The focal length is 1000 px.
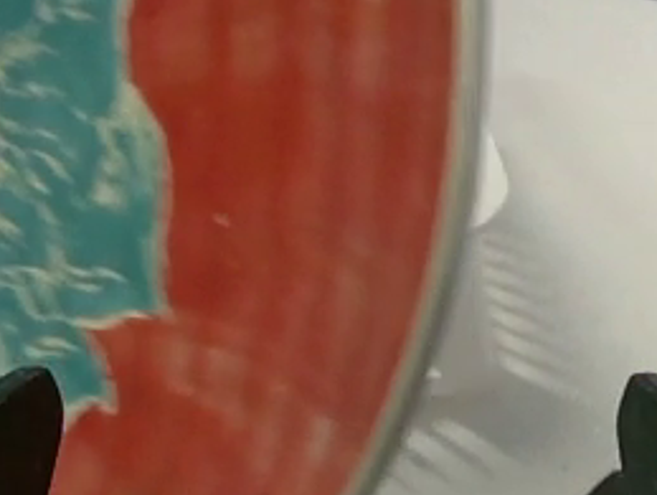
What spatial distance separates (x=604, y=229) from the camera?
627 millimetres

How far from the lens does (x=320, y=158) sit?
15.1 cm

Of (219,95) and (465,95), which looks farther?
(219,95)

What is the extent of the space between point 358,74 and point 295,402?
50 mm

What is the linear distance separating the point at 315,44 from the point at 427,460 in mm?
409

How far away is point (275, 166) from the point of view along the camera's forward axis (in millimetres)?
161

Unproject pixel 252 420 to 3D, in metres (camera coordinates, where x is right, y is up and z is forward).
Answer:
(-0.012, -0.028, 0.160)

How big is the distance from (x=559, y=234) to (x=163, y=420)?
0.490 m

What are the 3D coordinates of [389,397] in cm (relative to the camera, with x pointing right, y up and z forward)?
(0.8, -2.0, 13.2)

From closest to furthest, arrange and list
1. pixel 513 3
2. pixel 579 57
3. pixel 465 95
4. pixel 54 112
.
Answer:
pixel 465 95, pixel 54 112, pixel 579 57, pixel 513 3

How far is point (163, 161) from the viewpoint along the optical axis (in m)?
0.185

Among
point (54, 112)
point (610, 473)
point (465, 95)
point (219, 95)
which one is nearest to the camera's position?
point (465, 95)

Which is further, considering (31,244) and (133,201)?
(31,244)

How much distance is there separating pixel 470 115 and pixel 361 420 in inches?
1.74

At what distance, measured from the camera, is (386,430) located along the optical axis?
0.435 ft

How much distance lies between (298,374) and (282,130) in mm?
39

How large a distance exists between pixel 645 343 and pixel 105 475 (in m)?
0.422

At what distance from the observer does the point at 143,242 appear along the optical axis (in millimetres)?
190

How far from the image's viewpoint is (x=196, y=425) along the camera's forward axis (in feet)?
0.566

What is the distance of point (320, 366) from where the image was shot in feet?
0.482

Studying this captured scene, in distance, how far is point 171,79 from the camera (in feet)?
0.600

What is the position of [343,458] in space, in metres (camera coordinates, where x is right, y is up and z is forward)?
(0.002, -0.029, 0.139)
